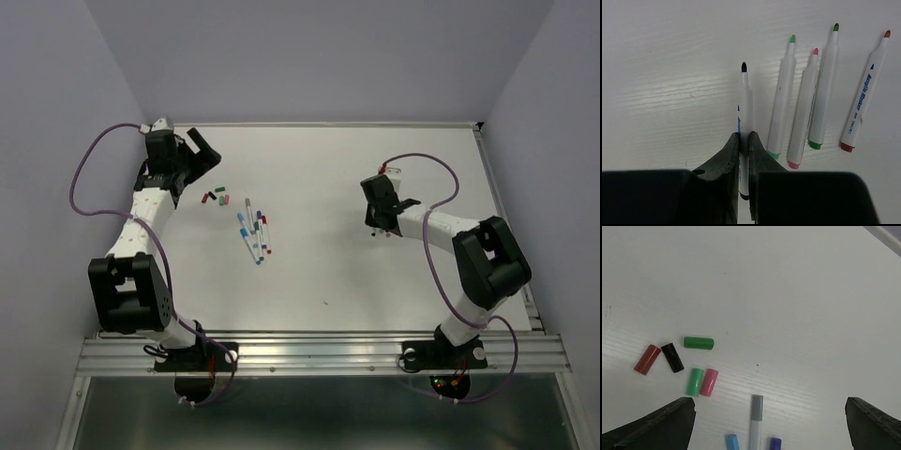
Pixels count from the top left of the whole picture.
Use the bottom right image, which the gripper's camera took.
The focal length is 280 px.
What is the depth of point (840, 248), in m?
0.410
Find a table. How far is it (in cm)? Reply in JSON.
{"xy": [835, 303], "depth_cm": 40.4}
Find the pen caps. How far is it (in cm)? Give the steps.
Pixel: (698, 342)
Edges: (683, 342), (713, 344)
Size in the image = sqrt((713 - 683)**2 + (344 - 342)**2) = 30 px
True size ~ 3.2 cm
Depth = focal length * true size / size in the image = 280 * 3.2 / 30 = 29.9 cm
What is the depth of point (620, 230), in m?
0.267
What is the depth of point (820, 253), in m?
0.391
